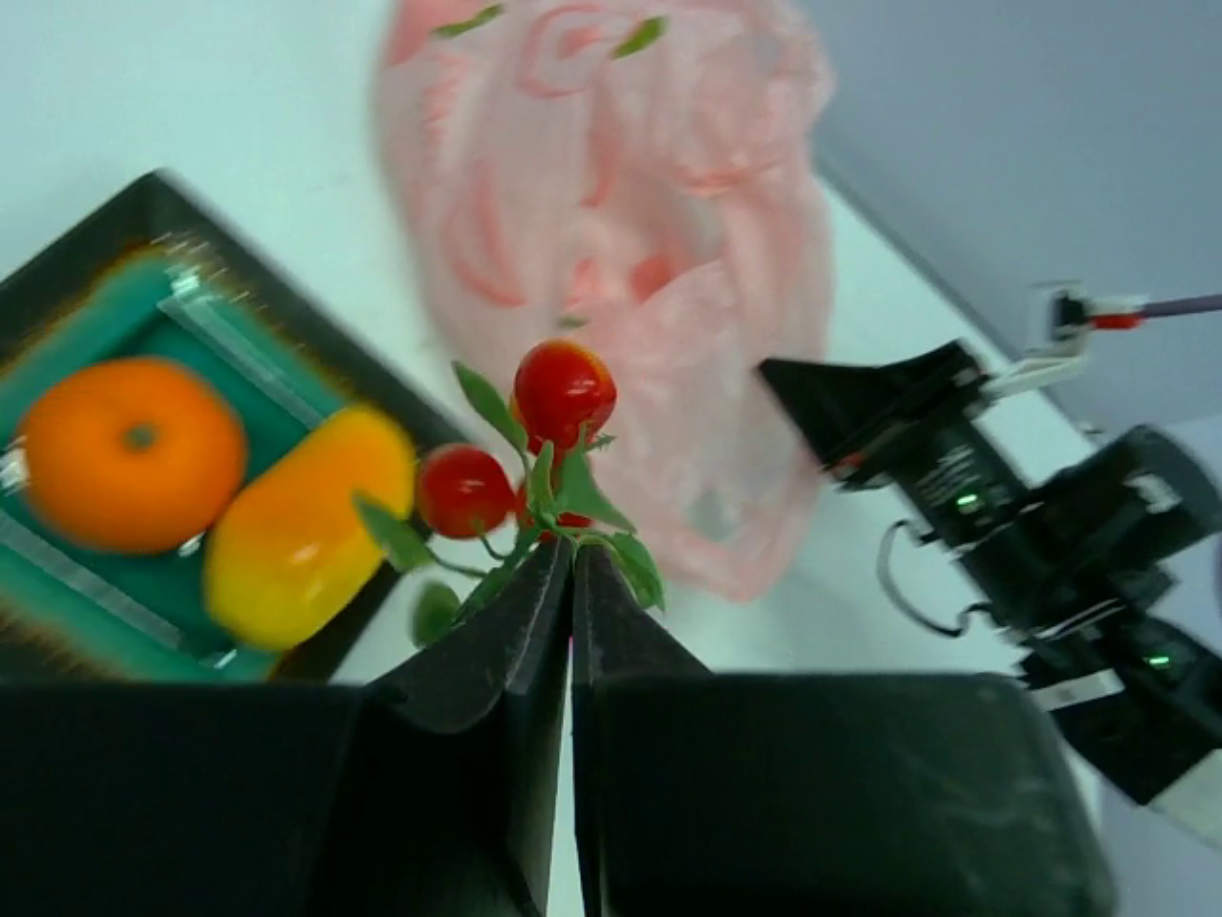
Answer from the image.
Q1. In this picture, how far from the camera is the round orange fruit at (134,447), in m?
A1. approximately 0.280 metres

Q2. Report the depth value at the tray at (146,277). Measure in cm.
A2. approximately 33.7 centimetres

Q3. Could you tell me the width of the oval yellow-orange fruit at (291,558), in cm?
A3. approximately 6.2 centimetres

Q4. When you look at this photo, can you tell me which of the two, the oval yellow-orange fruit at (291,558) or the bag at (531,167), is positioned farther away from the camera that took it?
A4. the bag

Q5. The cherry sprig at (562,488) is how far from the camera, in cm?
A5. approximately 17.0 centimetres

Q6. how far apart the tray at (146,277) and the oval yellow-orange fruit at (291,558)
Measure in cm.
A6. approximately 15.5 centimetres

